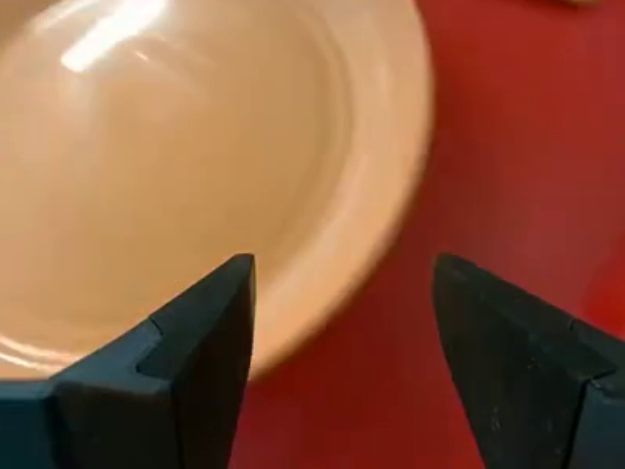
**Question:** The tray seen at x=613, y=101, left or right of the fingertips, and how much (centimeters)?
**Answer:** 12.3cm right

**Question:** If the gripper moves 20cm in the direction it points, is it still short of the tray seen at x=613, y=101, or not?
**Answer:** no

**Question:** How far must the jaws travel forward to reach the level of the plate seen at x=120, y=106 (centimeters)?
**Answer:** about 14.3cm

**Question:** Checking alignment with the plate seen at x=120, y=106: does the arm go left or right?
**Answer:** left

